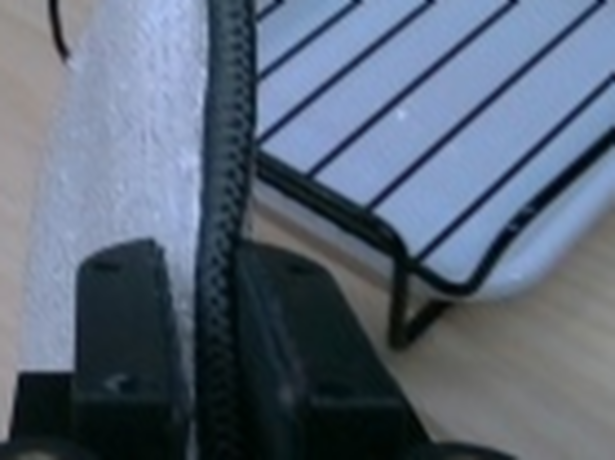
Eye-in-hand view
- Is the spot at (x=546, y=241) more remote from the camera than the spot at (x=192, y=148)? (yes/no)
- Yes
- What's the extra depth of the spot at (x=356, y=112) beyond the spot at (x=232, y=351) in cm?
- About 20.1 cm
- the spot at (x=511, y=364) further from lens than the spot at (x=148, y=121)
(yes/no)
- Yes
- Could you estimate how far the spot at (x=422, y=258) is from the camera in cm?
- About 23.4 cm
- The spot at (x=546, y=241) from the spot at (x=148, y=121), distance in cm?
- About 13.3 cm
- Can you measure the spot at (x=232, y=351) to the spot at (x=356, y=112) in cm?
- About 20.8 cm
